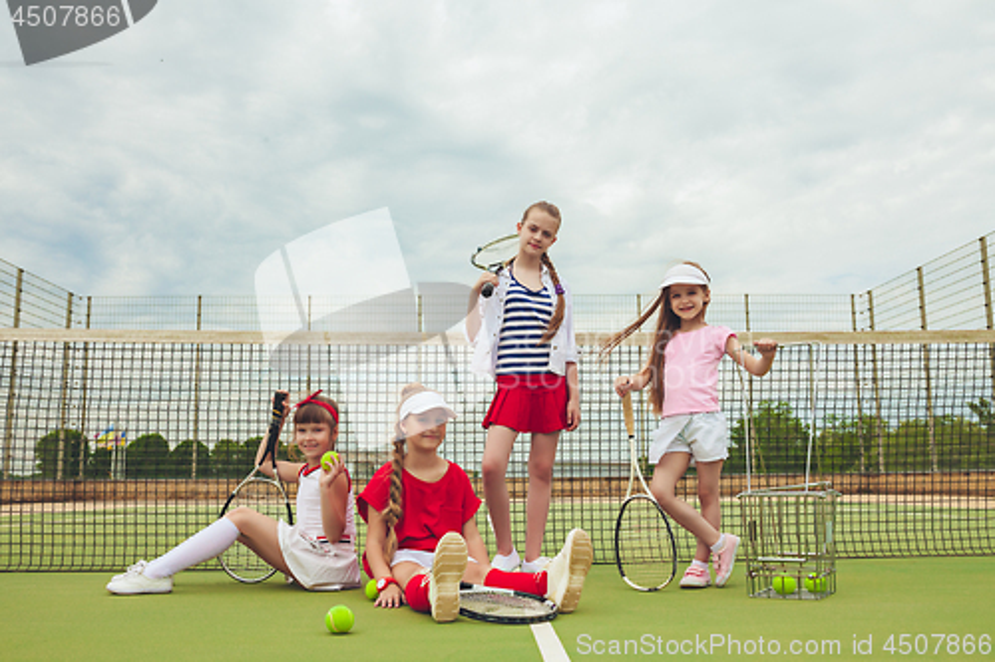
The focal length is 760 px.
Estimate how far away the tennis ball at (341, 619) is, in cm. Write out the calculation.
Opposite edges: (324, 619), (354, 619)
Real size: about 11.1 cm
Size in pixels = 354 - 324 = 30 px
Distance from the camera = focal length * real size / size in pixels = 760 * 11.1 / 30 = 281.2 cm
